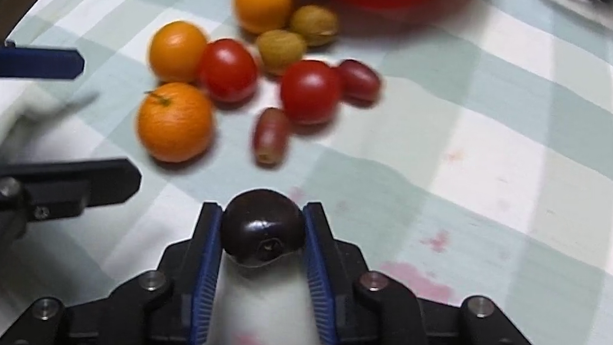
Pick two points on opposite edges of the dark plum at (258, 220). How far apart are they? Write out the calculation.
Actual size: about 2.4 cm
Opposite edges: (245, 192), (276, 259)
Size in the image = sqrt((276 - 245)^2 + (259 - 192)^2) = 74 px
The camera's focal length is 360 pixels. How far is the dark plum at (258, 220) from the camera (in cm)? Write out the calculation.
Depth = focal length * actual size / size in the image = 360 * 2.4 / 74 = 11.7 cm
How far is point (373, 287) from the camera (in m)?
0.073
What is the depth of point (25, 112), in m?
0.219
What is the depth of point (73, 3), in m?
0.303
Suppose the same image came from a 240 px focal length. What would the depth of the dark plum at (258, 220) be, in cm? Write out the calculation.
Depth = focal length * actual size / size in the image = 240 * 2.4 / 74 = 7.8 cm
